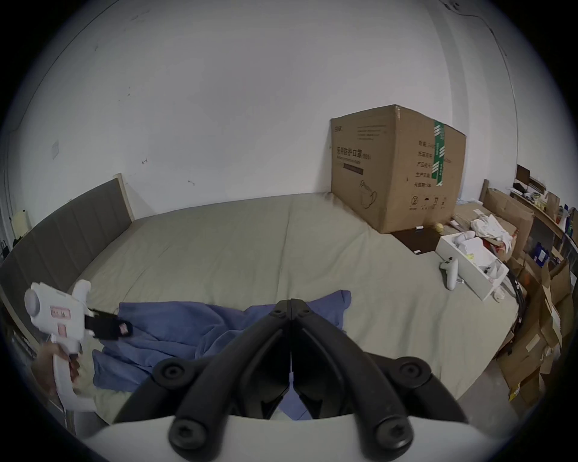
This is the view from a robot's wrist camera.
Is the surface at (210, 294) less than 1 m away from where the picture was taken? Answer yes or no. yes
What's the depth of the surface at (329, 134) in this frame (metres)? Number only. 0.964
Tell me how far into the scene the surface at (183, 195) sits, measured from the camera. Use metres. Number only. 0.988
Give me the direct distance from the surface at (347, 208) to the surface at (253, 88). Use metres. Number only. 0.884
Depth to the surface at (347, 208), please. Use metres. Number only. 0.853
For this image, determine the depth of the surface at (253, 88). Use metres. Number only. 0.757
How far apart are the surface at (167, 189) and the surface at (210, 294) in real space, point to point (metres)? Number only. 0.938
